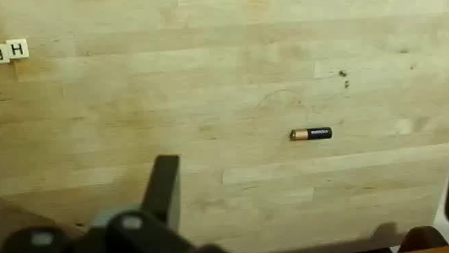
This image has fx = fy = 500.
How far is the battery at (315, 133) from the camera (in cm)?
64.0
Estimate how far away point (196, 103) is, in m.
0.563
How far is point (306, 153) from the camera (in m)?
0.636
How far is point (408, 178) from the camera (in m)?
0.699
